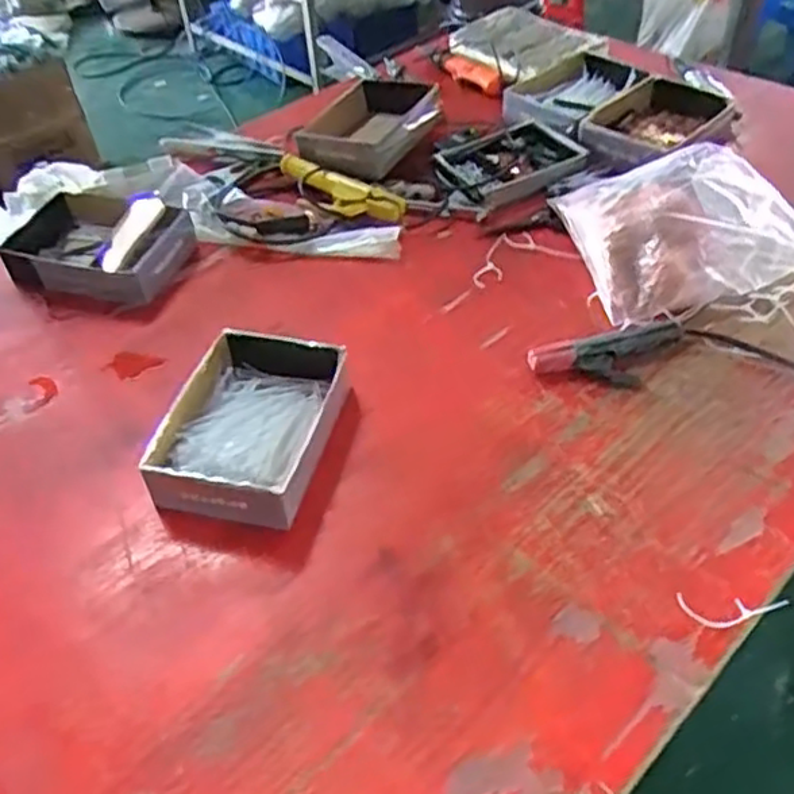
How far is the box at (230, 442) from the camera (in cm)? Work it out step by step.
Opposite edges: (282, 337), (205, 517)
Physical span parallel to the image plane ≈ 23.5 cm
Apparent span = √((282 − 205)² + (517 − 337)²) = 196 px
Focal length ≈ 810 px
Depth = focal length × physical span / apparent span = 810 × 23.5 / 196 = 97.1 cm
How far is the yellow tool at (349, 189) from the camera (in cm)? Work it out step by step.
Opposite edges: (279, 168), (405, 214)
Physical span parallel to the image plane ≈ 22.6 cm
Apparent span = √((405 − 279)² + (214 − 168)²) = 134 px
Depth = focal length × physical span / apparent span = 810 × 22.6 / 134 = 136.6 cm
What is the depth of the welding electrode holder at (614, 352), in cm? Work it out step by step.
Opposite edges: (531, 370), (683, 335)
Physical span parallel to the image plane ≈ 20.1 cm
Apparent span = √((683 − 531)² + (370 − 335)²) = 156 px
Depth = focal length × physical span / apparent span = 810 × 20.1 / 156 = 104.4 cm
